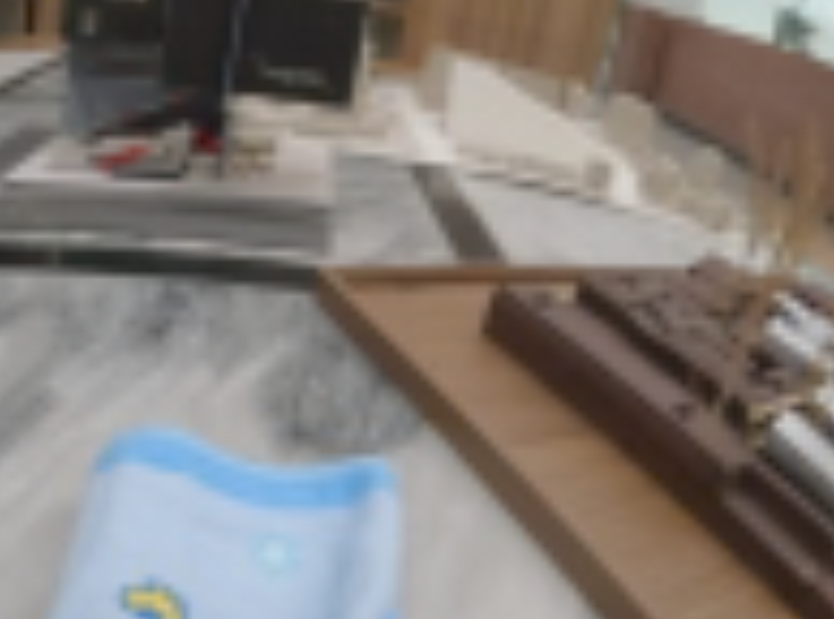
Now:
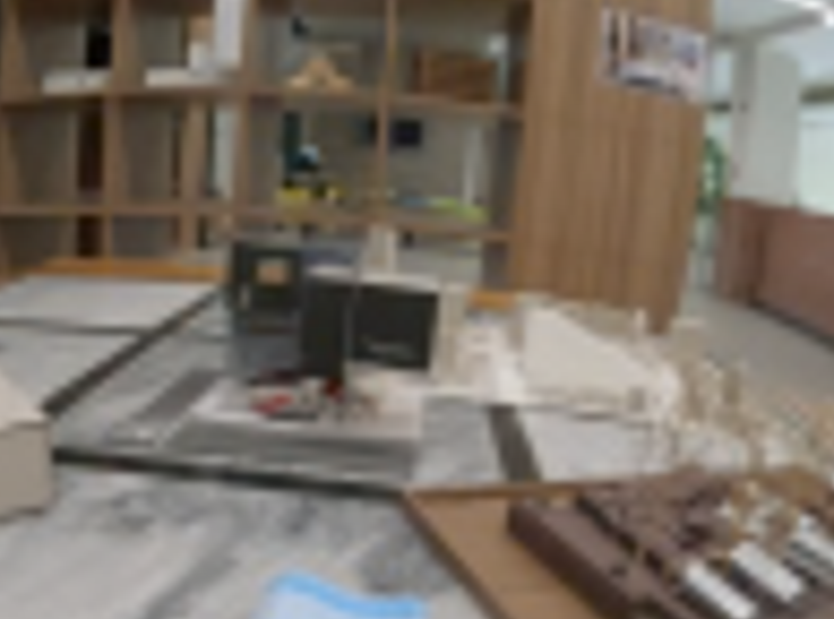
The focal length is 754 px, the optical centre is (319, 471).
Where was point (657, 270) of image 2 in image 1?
[570, 52]
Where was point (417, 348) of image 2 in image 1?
[333, 74]
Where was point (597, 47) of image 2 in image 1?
out of view
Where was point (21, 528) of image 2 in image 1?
out of view
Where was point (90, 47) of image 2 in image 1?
out of view
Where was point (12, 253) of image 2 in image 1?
out of view
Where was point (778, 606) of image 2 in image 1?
out of view
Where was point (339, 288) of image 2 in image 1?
out of view
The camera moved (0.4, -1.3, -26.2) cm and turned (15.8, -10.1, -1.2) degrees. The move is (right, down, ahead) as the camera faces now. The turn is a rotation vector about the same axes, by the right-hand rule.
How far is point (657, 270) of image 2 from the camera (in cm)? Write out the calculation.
In image 1: (570, 52)
Lens distortion: too large to triangulate
Estimated depth ≈ 261.1 cm
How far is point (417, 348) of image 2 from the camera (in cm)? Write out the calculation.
In image 1: (333, 74)
Lens distortion: too large to triangulate
Estimated depth ≈ 84.6 cm
